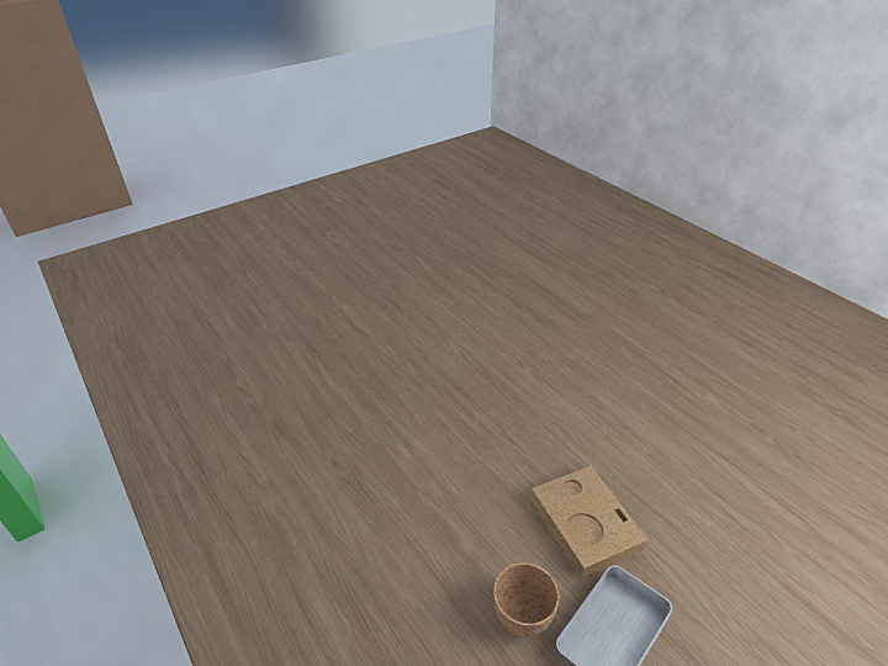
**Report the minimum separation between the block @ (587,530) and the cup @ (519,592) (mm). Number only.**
47

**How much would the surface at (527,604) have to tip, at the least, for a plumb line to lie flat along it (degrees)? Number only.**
90

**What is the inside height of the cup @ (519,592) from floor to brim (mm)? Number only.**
43

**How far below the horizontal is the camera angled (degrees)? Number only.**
40

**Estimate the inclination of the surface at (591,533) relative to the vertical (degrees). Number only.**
90

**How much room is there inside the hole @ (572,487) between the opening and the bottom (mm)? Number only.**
5

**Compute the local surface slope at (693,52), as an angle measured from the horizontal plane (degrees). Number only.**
90

